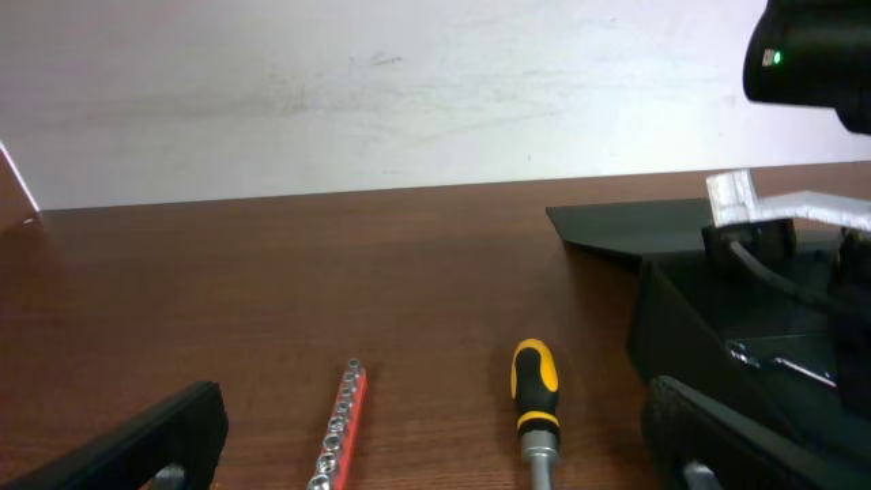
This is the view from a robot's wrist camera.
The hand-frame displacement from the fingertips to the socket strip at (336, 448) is 5.7 cm left, 14.4 cm down and 10.5 cm forward.
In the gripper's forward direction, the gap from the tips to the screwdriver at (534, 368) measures 15.3 cm.
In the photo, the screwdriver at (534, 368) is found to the right of the gripper.
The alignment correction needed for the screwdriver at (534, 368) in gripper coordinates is 6.4 cm right and 12.6 cm down.
